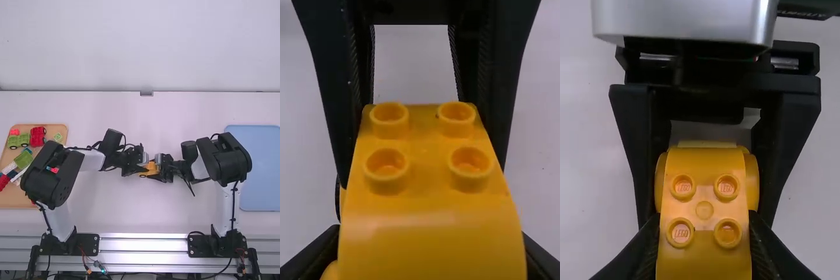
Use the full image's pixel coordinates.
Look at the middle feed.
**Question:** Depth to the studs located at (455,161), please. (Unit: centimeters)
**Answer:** Around 6.5 cm.

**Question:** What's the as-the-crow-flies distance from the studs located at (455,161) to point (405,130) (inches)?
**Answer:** Around 0.7 in.

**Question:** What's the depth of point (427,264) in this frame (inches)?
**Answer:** Around 1.9 in.

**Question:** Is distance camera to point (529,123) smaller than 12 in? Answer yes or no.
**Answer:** Yes.

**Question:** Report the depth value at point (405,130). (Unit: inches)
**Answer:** Around 2.9 in.

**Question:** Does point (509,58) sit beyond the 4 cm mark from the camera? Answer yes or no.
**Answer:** Yes.

